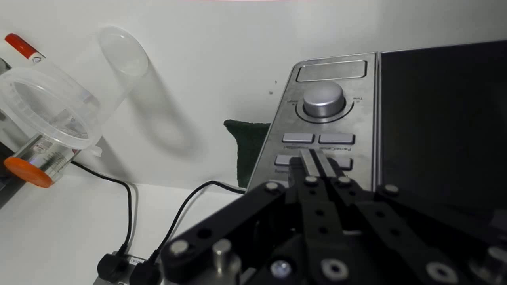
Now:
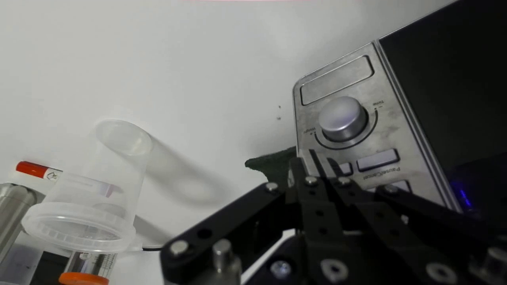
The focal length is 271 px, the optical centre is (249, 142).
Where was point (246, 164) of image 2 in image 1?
[224, 123]
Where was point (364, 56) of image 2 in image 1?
[364, 61]
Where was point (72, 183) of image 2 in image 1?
[60, 66]
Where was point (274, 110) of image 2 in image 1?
[269, 84]
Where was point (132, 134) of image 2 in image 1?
[132, 51]
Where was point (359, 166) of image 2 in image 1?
[320, 139]
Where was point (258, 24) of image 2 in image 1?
out of view
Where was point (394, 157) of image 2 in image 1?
[350, 140]
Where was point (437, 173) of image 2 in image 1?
[376, 161]
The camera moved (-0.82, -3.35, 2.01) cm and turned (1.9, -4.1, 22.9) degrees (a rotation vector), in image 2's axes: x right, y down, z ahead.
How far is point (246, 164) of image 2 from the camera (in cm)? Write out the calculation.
Match in image 1: (224, 123)
Lens distortion: small
Without the rotation = (224, 123) rotated by (-1.9, 4.1, -22.9) degrees = (239, 139)
Parallax in y = 139 - 164 = -25 px
Pixels from centre = 139 - 142 = -3 px
Depth = (focal length × move down - pixels from centre × move ahead) / parallax = (271 × (-3.35) - (-3) × 2.01) / (-25) = (-907.85 - (-6.03)) / (-25) = -901.82 / (-25) = 36.1 cm
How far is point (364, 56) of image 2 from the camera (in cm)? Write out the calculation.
Match in image 1: (364, 61)
Lens distortion: small
Without the rotation = (364, 61) rotated by (-1.9, 4.1, -22.9) degrees = (345, 26)
Parallax in y = 26 - 56 = -30 px
Pixels from centre = 26 - 142 = -116 px
Depth = (focal length × move down - pixels from centre × move ahead) / parallax = (271 × (-3.35) - (-116) × 2.01) / (-30) = (-907.85 - (-233.16)) / (-30) = -674.69 / (-30) = 22.5 cm
